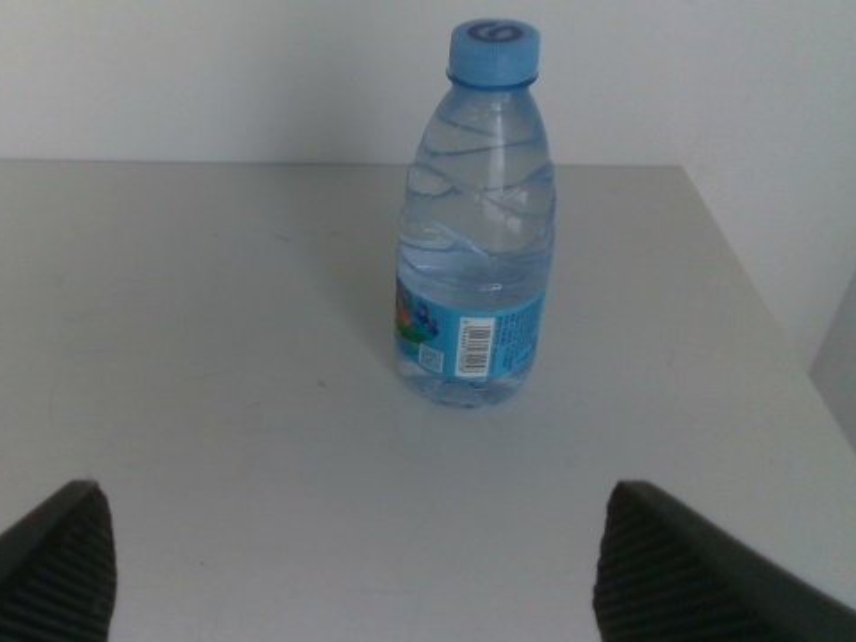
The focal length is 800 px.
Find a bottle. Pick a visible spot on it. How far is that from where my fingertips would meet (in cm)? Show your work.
Where the fingertips would meet: at (362, 534), depth ≈ 11.9 cm
Bottle: at (478, 213), depth ≈ 30.2 cm
Ahead = object depth − fingertip depth = 30.2 − 11.9 = 18.3 cm
Right of the fingertips ≈ 5.4 cm
Down from the fingertips ≈ -7.2 cm
Straight-line distance = √(ahead² + right² + down²) = √(18.3² + 5.4² + (-7.2)²) = 20.4 cm
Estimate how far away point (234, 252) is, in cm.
47.2
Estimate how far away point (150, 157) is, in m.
0.564
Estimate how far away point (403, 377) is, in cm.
36.7
